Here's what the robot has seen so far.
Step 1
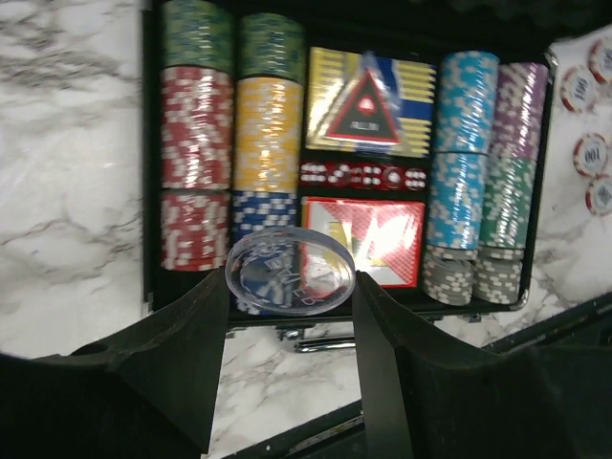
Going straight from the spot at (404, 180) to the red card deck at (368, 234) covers 4.9 centimetres.
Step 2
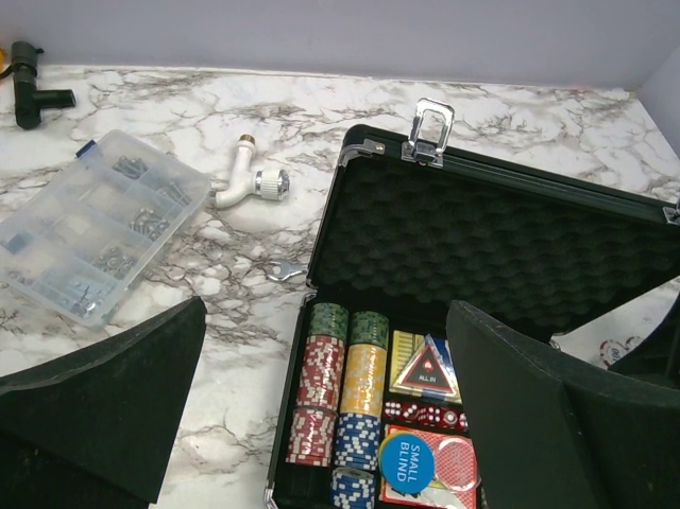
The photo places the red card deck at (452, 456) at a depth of 39.4 centimetres.
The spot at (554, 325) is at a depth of 45.5 centimetres.
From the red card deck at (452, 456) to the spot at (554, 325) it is 18.4 centimetres.
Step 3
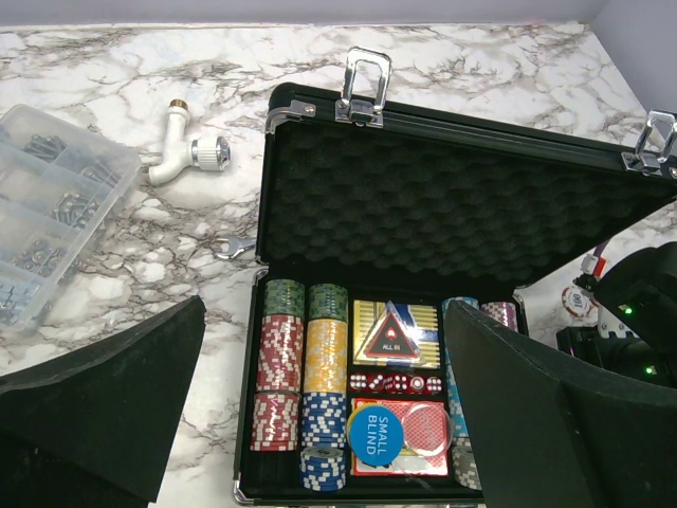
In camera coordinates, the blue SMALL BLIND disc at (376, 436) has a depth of 36.7 centimetres.
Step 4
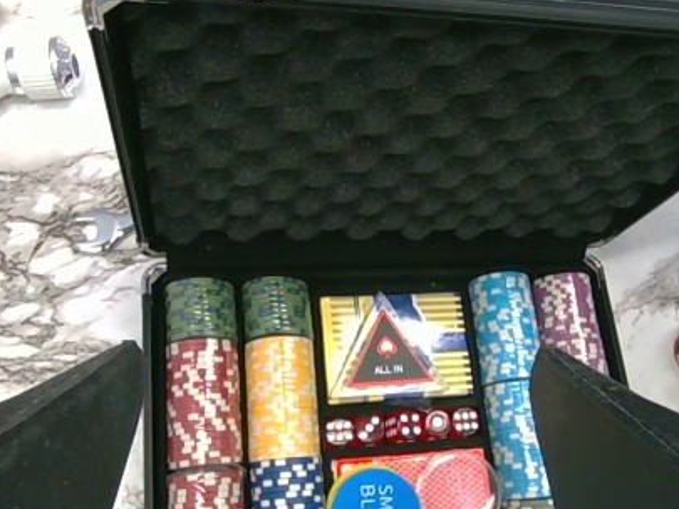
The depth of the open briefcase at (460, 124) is 29.9 centimetres.
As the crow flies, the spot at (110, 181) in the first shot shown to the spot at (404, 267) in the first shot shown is 21.3 centimetres.
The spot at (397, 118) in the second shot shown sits 64.2 centimetres from the camera.
